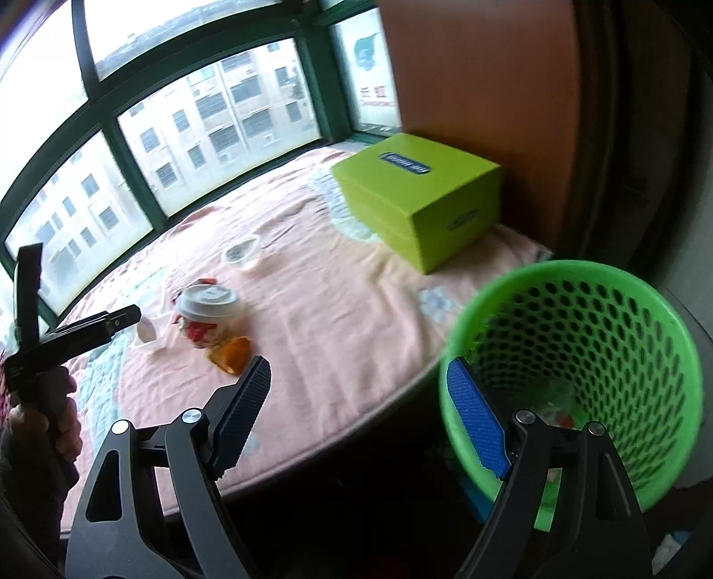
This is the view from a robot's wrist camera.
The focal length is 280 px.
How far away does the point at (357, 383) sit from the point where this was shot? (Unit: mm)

239 mm

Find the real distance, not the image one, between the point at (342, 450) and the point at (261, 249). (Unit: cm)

33.7 cm

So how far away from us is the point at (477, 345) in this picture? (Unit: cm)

24.2 cm

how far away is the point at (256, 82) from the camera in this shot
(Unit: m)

0.594 m

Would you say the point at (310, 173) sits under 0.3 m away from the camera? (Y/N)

N

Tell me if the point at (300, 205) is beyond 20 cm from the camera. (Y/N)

Y

